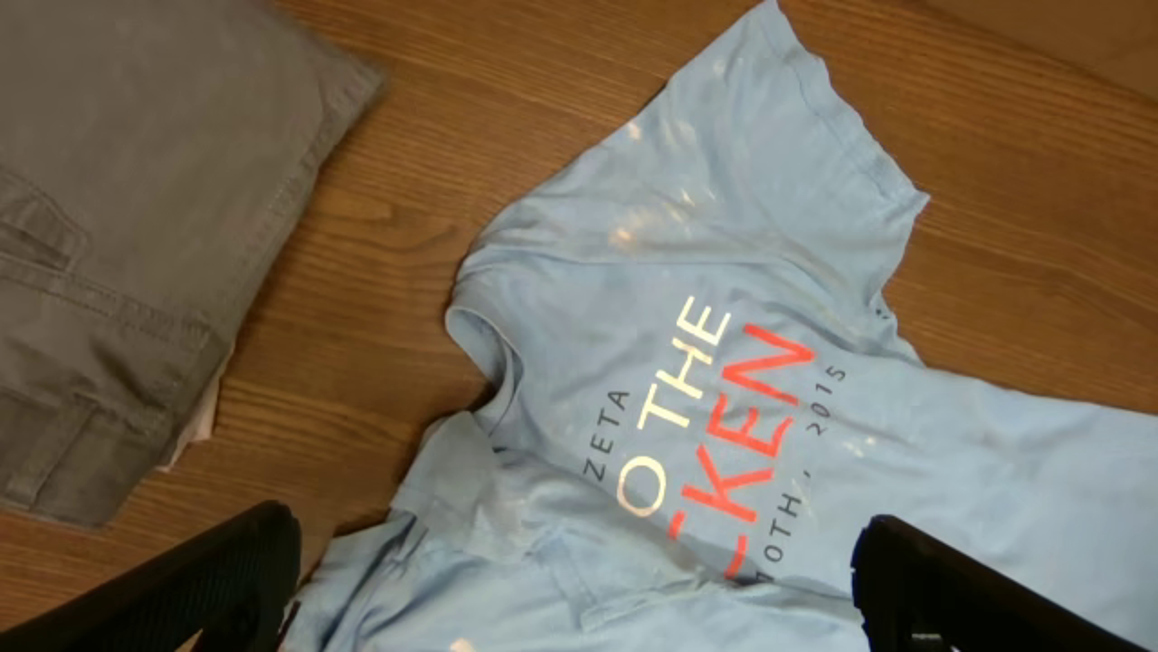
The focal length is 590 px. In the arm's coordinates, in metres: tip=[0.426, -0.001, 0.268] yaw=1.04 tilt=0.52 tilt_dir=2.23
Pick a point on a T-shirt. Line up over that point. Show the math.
T-shirt: at (673, 323)
Spot straight below the gripper: (487, 392)
Gap right in the picture ≈ 0.119 m
Gap up in the picture ≈ 0.044 m
Picture right, in the arm's axes = (cos(yaw), sin(yaw)) = (cos(1.04), sin(1.04)) = (0.506, 0.862)
Picture up, in the arm's axes = (-sin(yaw), cos(yaw)) = (-0.862, 0.506)
Move = gap right · picture right + gap up · picture up = 0.119 · (0.506, 0.862) + 0.044 · (-0.862, 0.506) = (0.022, 0.125) m
Target = tip + move = (0.426, -0.001) + (0.022, 0.125) = (0.448, 0.124) m
Distance to move = √(0.022² + 0.125²) = 0.127 m
Lined up before moving (within 0.02 m)? 0.127 ≥ 0.02, so no
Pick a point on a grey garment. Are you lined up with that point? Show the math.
Grey garment: at (183, 105)
Spot straight below the gripper: (487, 392)
Gap right in the picture ≈ -0.143 m
Gap up in the picture ≈ 0.137 m
Picture right, in the arm's axes = (cos(yaw), sin(yaw)) = (cos(1.04), sin(1.04)) = (0.506, 0.862)
Picture up, in the arm's axes = (-sin(yaw), cos(yaw)) = (-0.862, 0.506)
Move = gap right · picture right + gap up · picture up = -0.143 · (0.506, 0.862) + 0.137 · (-0.862, 0.506) = (-0.190, -0.054) m
Target = tip + move = (0.426, -0.001) + (-0.190, -0.054) = (0.236, -0.055) m
Distance to move = √((-0.190)² + (-0.054)²) = 0.198 m
Lined up (within 0.02 m)? 0.198 ≥ 0.02, so no
